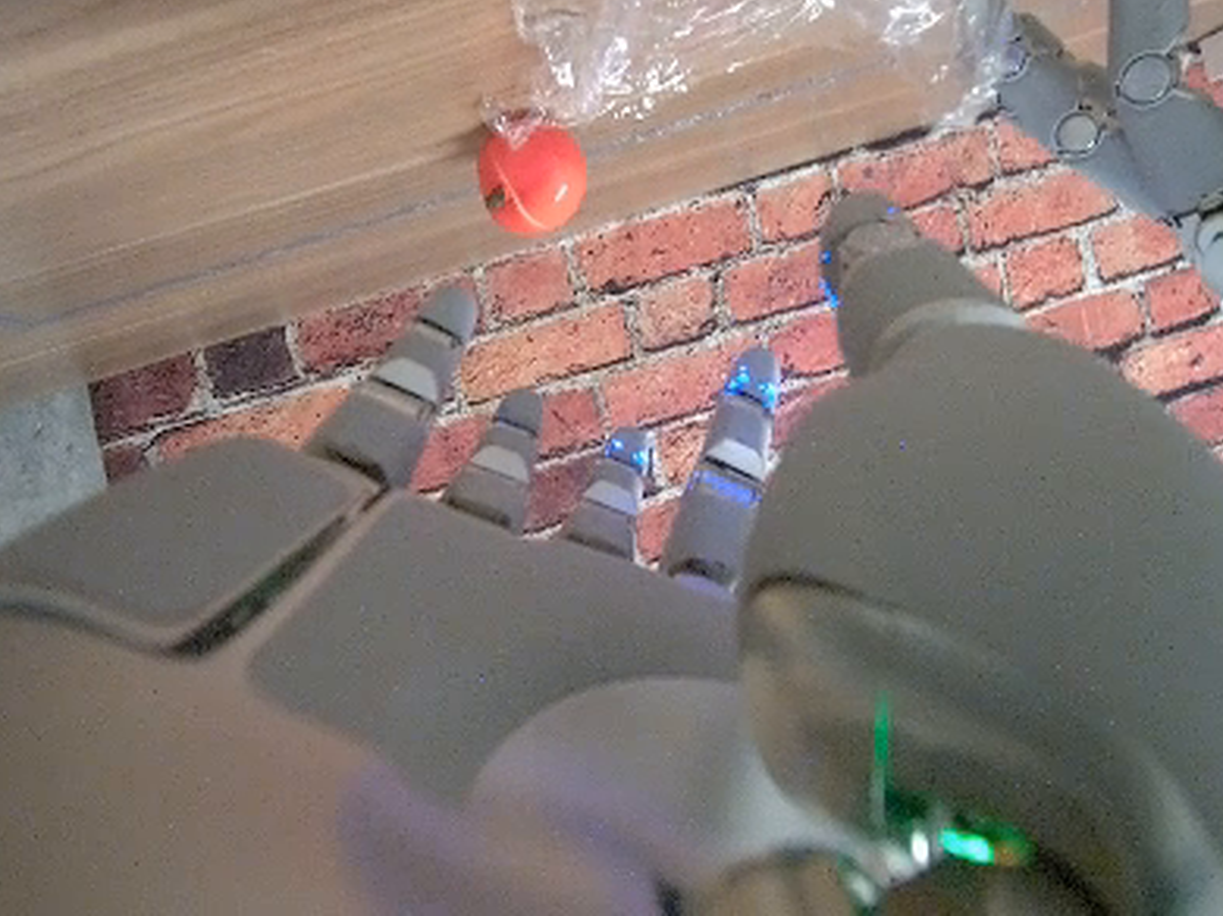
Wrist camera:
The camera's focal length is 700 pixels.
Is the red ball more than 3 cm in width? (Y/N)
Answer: Y
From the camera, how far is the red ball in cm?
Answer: 36.1
